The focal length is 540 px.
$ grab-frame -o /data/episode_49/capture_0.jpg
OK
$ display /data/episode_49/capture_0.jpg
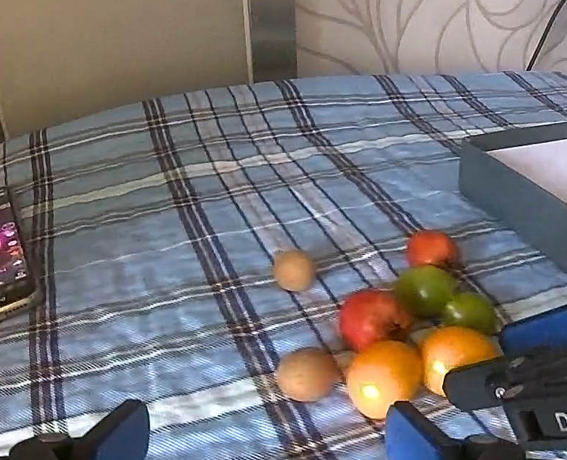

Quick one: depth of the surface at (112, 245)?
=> 13.7 inches
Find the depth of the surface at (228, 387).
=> 9.7 inches
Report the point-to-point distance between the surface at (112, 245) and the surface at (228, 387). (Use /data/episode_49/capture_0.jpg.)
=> 5.9 inches
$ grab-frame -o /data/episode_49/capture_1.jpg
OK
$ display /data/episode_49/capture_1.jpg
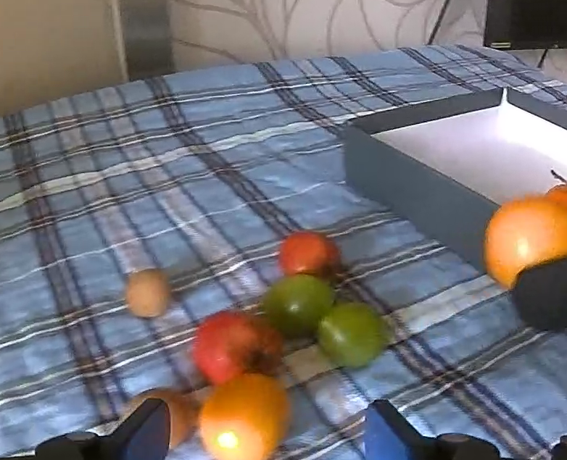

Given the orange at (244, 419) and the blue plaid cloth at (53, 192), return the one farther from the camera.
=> The blue plaid cloth
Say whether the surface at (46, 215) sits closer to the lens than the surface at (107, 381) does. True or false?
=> False
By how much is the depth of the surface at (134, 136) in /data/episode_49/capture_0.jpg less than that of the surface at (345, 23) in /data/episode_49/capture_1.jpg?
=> 10.0 inches
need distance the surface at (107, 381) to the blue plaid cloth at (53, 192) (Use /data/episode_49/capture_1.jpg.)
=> 7.4 inches
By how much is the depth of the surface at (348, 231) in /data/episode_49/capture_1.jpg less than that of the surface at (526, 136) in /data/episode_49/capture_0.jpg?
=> 3.6 inches
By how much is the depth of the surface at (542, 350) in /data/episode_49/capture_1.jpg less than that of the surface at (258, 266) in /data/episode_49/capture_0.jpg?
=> 3.9 inches
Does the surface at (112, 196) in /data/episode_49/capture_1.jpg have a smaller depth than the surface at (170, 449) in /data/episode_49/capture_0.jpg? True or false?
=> False
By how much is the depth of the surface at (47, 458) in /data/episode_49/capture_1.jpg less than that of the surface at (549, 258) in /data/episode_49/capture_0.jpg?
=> 9.3 inches
